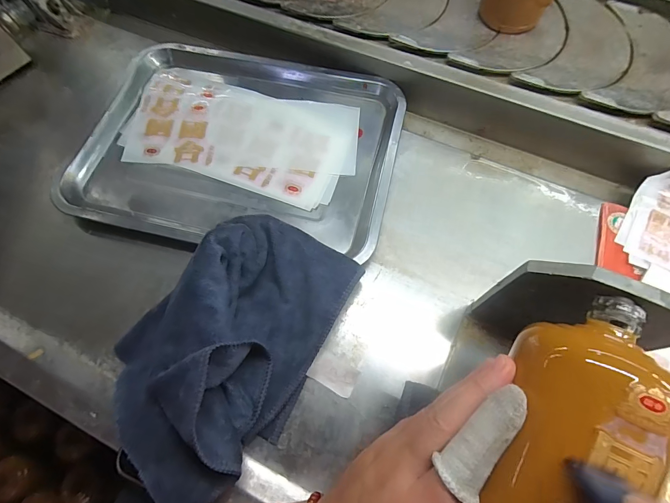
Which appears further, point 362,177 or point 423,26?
point 423,26

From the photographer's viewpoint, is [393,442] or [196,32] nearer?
[393,442]

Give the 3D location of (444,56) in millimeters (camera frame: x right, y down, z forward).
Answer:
(134, -238, 421)

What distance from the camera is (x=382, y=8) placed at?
463 mm

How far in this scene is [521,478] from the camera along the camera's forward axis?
172 millimetres

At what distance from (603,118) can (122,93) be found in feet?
1.861

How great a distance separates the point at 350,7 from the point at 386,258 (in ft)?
1.157

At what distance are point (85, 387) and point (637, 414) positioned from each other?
0.390 m

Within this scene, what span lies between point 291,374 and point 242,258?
0.109 metres

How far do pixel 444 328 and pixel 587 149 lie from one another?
0.950 ft

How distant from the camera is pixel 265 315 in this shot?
1.027 ft

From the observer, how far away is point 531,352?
200mm

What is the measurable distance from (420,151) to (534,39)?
0.207m

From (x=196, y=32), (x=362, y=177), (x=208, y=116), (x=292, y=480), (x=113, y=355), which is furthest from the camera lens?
(x=196, y=32)

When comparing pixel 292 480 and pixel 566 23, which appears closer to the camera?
pixel 292 480

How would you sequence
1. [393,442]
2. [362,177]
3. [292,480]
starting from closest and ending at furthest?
[393,442], [292,480], [362,177]

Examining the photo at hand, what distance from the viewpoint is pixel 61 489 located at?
65.5 cm

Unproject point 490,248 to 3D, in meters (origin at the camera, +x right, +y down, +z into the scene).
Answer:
(0.161, -0.003, 0.357)

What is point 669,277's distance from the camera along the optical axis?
333mm

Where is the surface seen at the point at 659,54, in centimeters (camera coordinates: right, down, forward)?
(38.9, -23.6, 41.3)

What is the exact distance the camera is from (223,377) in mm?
252

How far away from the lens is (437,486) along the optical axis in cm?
18.0

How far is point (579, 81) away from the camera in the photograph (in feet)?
1.313
